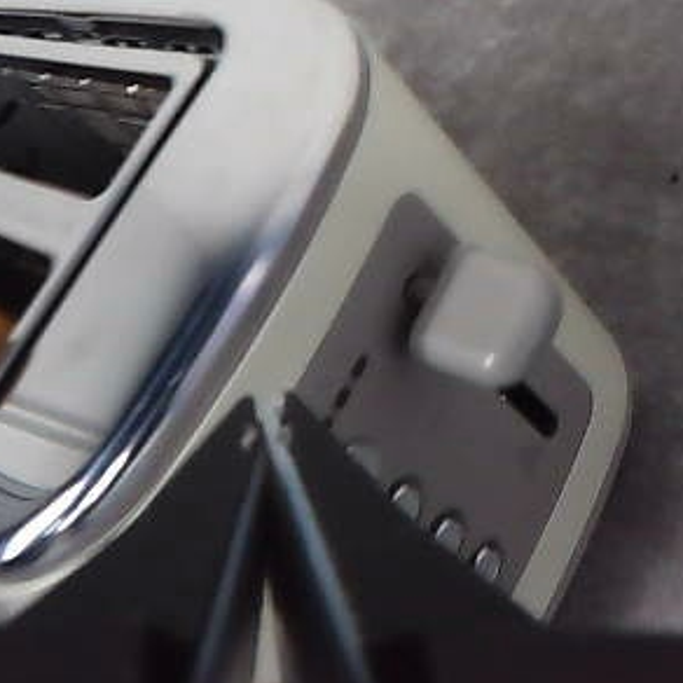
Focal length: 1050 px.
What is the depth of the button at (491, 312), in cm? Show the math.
Physical size ≈ 2.8 cm
Edge pixels: (459, 377), (518, 260)
Apparent size = sqrt((518 - 459)^2 + (377 - 260)^2) = 131 px
Depth = focal length * physical size / apparent size = 1050 * 2.8 / 131 = 22.4 cm
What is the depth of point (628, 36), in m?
0.423
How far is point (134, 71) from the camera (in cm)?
26.8
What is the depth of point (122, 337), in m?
0.210
